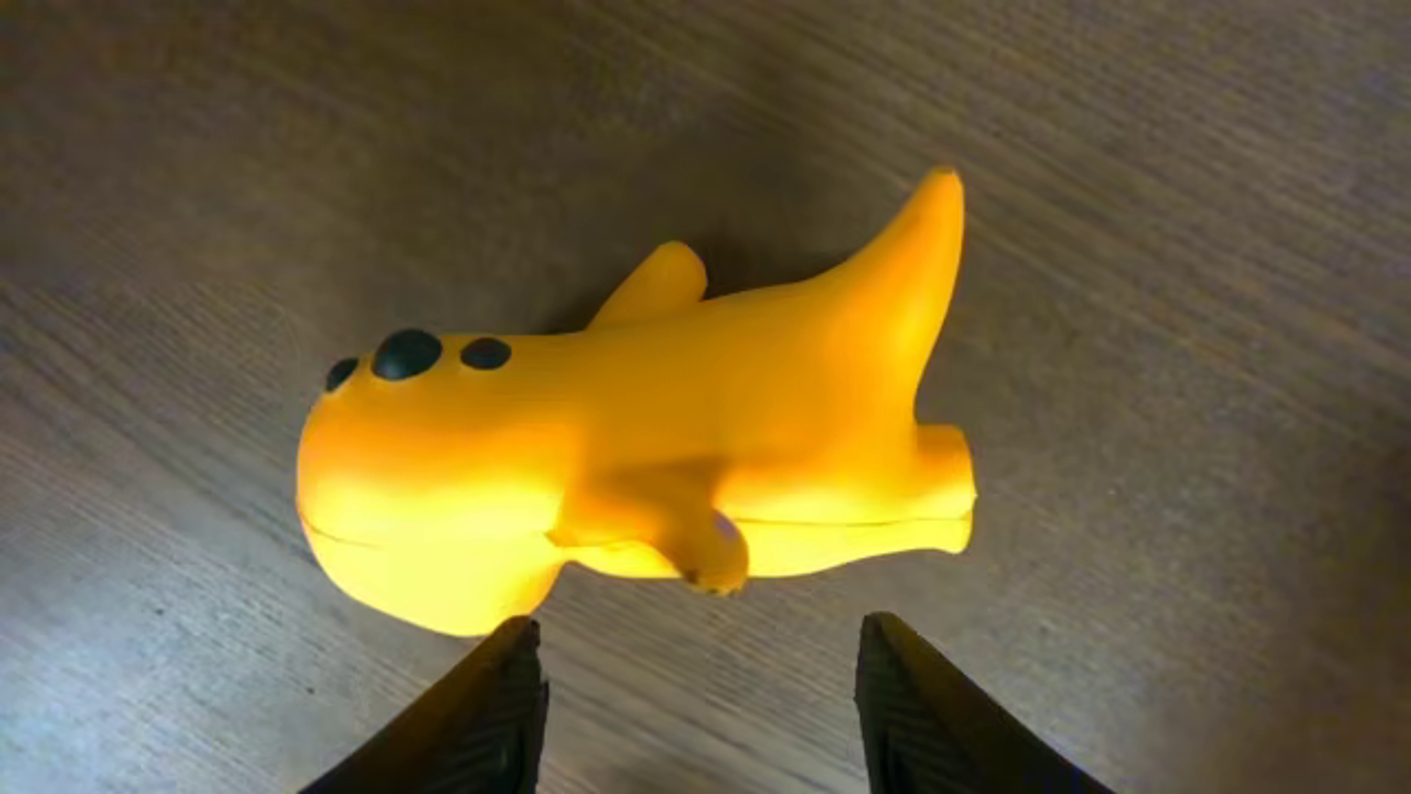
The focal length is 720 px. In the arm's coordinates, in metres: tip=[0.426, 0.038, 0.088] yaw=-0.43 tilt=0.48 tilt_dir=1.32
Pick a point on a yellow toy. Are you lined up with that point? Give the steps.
Yellow toy: pixel (688, 442)
Spot straight below the gripper: (719, 591)
Offset right in the image: about -0.007 m
Offset up in the image: about 0.027 m
Image right, in the arm's axes = (cos(yaw), sin(yaw)) = (cos(-0.43), sin(-0.43)) = (0.909, -0.417)
Image up, in the arm's axes = (-sin(yaw), cos(yaw)) = (0.417, 0.909)
Move = offset right * image right + offset up * image up = -0.007 * (0.909, -0.417) + 0.027 * (0.417, 0.909) = (0.005, 0.027) m
New position = tip + move = (0.426, 0.038) + (0.005, 0.027) = (0.431, 0.065) m
Length of the move = sqrt(0.005^2 + 0.027^2) = 0.027 m
Lined up (within 0.02 m)? 0.027 >= 0.02, so no
